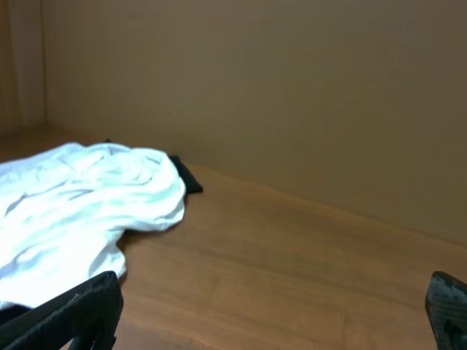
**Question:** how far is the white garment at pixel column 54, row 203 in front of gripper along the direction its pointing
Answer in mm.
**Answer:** 255

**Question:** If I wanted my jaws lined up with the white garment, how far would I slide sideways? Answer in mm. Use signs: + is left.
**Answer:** 269

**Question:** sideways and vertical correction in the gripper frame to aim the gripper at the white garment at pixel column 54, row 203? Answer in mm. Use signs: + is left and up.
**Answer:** [269, -125]

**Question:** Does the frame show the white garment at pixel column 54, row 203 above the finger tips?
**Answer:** yes

